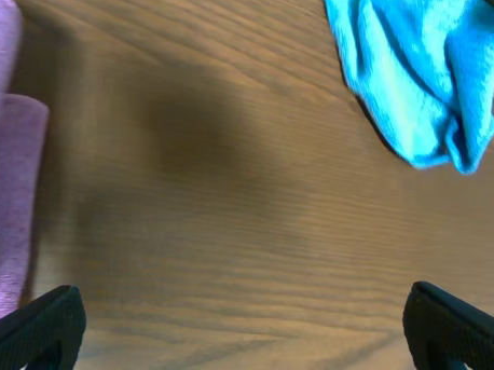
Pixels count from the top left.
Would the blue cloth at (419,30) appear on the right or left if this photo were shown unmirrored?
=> Right.
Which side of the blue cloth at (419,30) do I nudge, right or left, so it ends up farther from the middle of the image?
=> Left.
